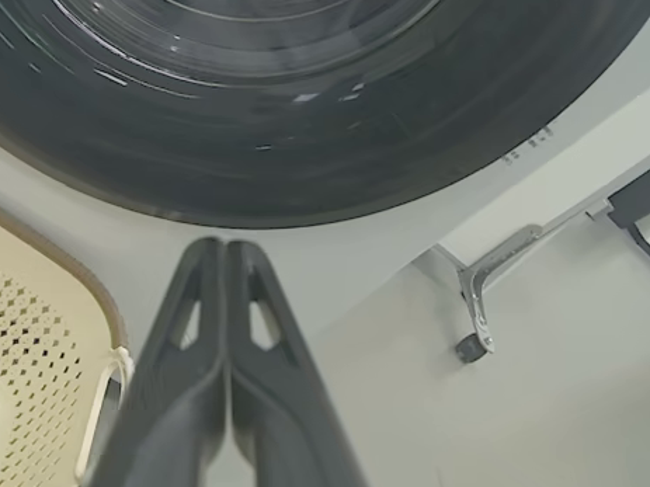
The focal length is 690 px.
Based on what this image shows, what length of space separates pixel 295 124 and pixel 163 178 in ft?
0.286

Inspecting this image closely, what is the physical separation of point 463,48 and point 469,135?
4.9 cm

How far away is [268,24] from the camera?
406mm

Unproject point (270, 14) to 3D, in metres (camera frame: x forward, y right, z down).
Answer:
(0.404, -0.031, -0.138)

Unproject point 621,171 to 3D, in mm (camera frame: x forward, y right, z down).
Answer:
(1176, 474, -118)

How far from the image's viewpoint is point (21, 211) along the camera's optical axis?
46.5cm

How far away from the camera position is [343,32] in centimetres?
40.3

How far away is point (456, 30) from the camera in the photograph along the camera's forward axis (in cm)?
37.7

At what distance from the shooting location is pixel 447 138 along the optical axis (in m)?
0.401

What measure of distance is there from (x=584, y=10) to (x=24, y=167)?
0.351m

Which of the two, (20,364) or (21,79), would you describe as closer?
(21,79)

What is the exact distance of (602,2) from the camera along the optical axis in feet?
1.186

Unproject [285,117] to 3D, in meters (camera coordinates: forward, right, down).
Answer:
(0.402, -0.022, -0.074)

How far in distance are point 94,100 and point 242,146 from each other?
92 mm

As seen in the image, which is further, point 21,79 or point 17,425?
point 17,425

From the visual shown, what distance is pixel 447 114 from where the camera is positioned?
1.301ft

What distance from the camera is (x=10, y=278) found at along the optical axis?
468 mm

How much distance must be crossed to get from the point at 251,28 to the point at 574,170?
0.882 meters

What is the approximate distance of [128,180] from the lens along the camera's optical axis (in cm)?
41.2

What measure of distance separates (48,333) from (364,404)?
0.619m
